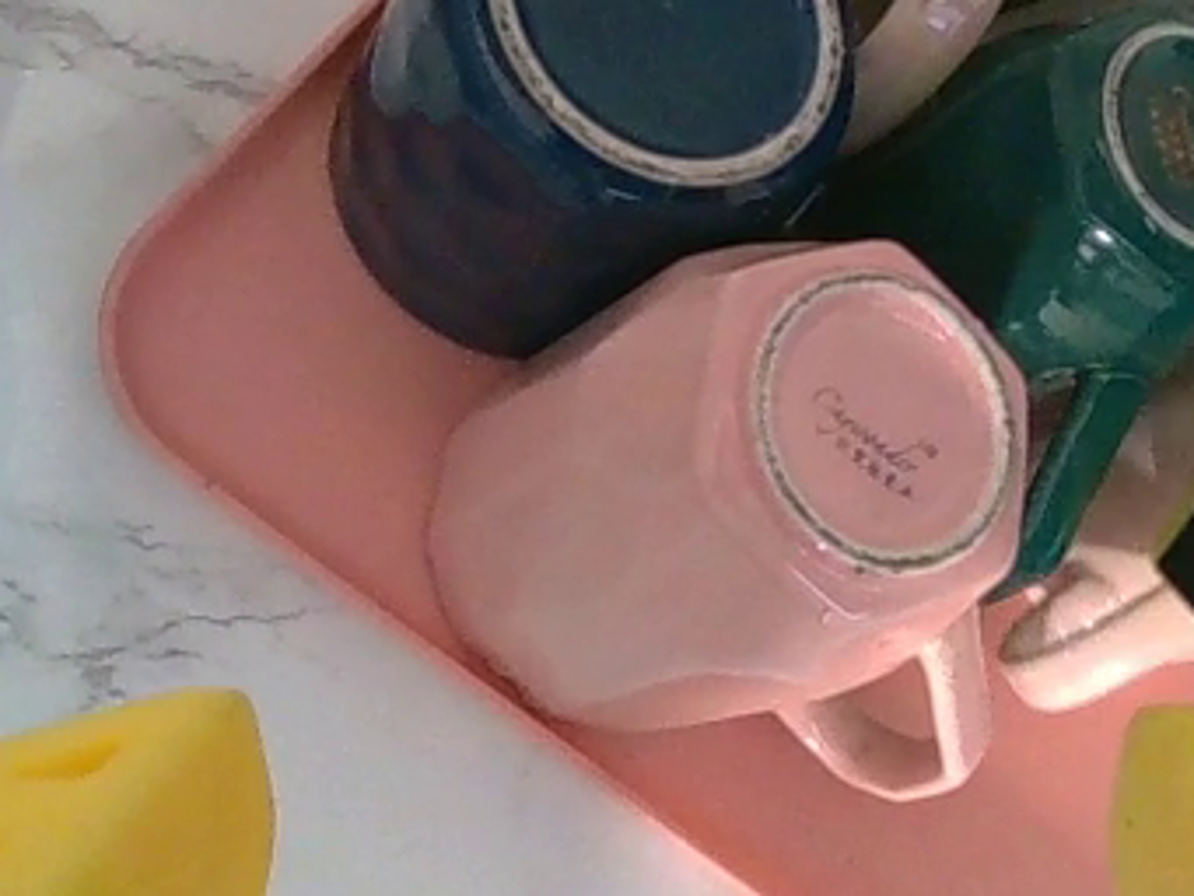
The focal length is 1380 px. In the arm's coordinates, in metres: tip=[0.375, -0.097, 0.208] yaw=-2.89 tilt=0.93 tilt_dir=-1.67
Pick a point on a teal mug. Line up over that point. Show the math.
Teal mug: at (1094, 183)
Spot straight below the gripper: (278, 793)
Offset right in the picture ≈ 0.114 m
Offset up in the picture ≈ 0.104 m
Picture right, in the arm's axes = (cos(yaw), sin(yaw)) = (cos(-2.89), sin(-2.89)) = (-0.969, -0.249)
Picture up, in the arm's axes = (-sin(yaw), cos(yaw)) = (0.249, -0.969)
Move = offset right × picture right + offset up × picture up = 0.114 × (-0.969, -0.249) + 0.104 × (0.249, -0.969) = (-0.085, -0.129) m
Target = tip + move = (0.375, -0.097) + (-0.085, -0.129) = (0.290, -0.226) m
Distance to move = √((-0.085)² + (-0.129)²) = 0.154 m
Already lined up (within 0.02 m)? 0.154 ≥ 0.02, so no
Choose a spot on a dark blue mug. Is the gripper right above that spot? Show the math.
Dark blue mug: at (597, 96)
Spot straight below the gripper: (278, 793)
Offset right in the picture ≈ 0.029 m
Offset up in the picture ≈ 0.113 m
Picture right, in the arm's axes = (cos(yaw), sin(yaw)) = (cos(-2.89), sin(-2.89)) = (-0.969, -0.249)
Picture up, in the arm's axes = (-sin(yaw), cos(yaw)) = (0.249, -0.969)
Move = offset right × picture right + offset up × picture up = 0.029 × (-0.969, -0.249) + 0.113 × (0.249, -0.969) = (0.000, -0.117) m
Target = tip + move = (0.375, -0.097) + (0.000, -0.117) = (0.375, -0.214) m
Distance to move = √(0.000² + (-0.117)²) = 0.117 m
Lined up (within 0.02 m)? 0.117 ≥ 0.02, so no
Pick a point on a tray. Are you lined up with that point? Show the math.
Tray: at (260, 365)
Spot straight below the gripper: (278, 793)
Offset right in the picture ≈ -0.012 m
Offset up in the picture ≈ 0.085 m
Picture right, in the arm's axes = (cos(yaw), sin(yaw)) = (cos(-2.89), sin(-2.89)) = (-0.969, -0.249)
Picture up, in the arm's axes = (-sin(yaw), cos(yaw)) = (0.249, -0.969)
Move = offset right × picture right + offset up × picture up = -0.012 × (-0.969, -0.249) + 0.085 × (0.249, -0.969) = (0.033, -0.079) m
Target = tip + move = (0.375, -0.097) + (0.033, -0.079) = (0.408, -0.176) m
Distance to move = √(0.033² + (-0.079)²) = 0.086 m
Lined up (within 0.02 m)? 0.086 ≥ 0.02, so no
